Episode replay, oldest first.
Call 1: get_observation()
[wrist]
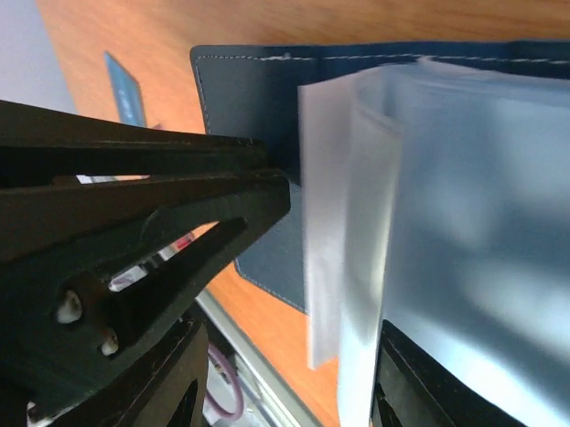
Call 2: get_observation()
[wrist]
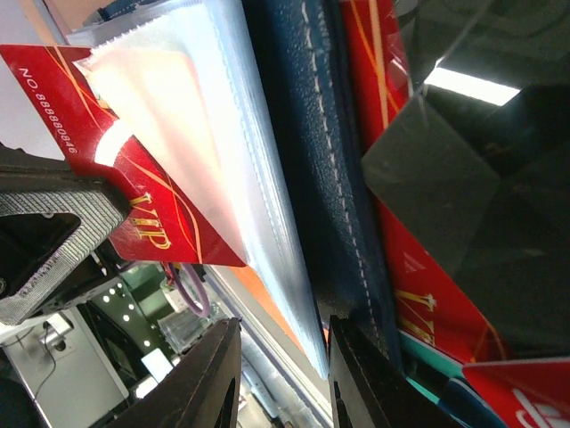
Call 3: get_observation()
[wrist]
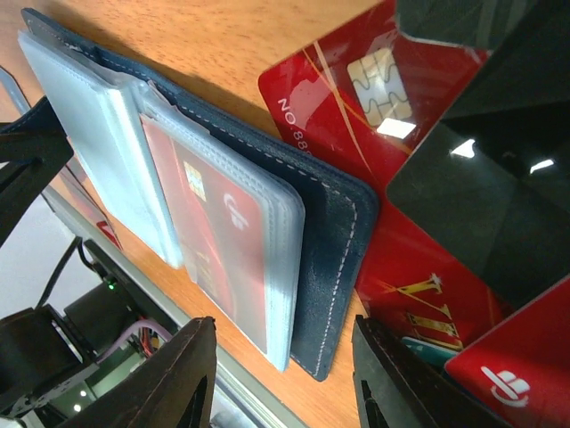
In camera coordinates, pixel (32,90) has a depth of 228 millimetres.
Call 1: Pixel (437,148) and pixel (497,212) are 19 millimetres apart.
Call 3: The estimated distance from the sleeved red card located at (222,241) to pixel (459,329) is 67 millimetres.
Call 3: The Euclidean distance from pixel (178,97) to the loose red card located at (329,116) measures 48 millimetres.
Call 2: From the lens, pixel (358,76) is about 47 millimetres away.
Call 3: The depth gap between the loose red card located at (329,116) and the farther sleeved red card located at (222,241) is 43 millimetres.
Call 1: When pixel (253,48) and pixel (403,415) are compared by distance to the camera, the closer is pixel (403,415).
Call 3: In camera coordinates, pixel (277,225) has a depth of 78 millimetres.
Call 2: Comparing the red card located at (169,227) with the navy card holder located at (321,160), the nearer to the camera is the navy card holder.
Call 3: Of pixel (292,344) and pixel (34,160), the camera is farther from pixel (34,160).
